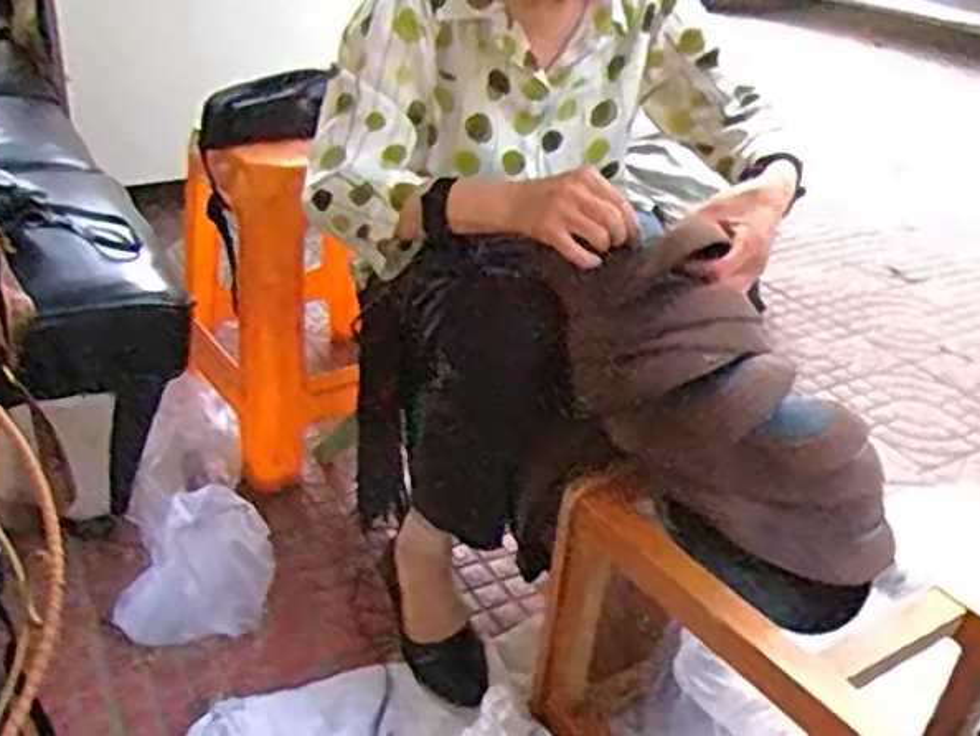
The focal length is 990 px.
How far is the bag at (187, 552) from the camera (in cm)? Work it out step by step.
Opposite edges: (117, 599), (266, 599)
True size ≈ 18.4 cm
Size in the image = 266 - 117 = 149 px
Distance from the camera = focal length · true size / size in the image = 990 · 18.4 / 149 = 122.3 cm
